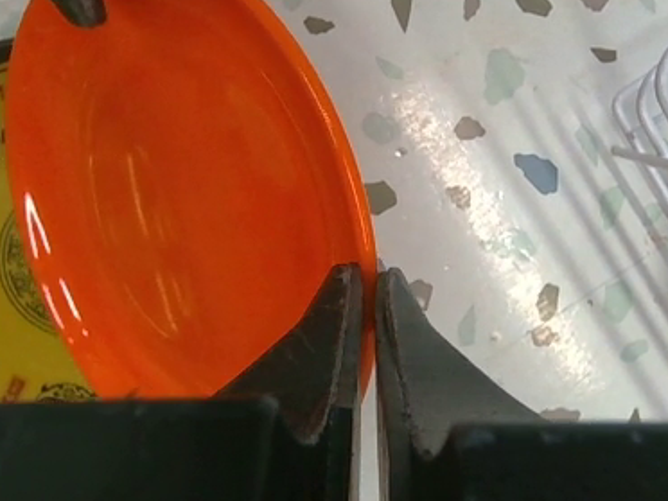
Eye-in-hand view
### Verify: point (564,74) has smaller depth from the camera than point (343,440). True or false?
False

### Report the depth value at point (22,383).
25.2 cm

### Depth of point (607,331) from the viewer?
26.1 cm

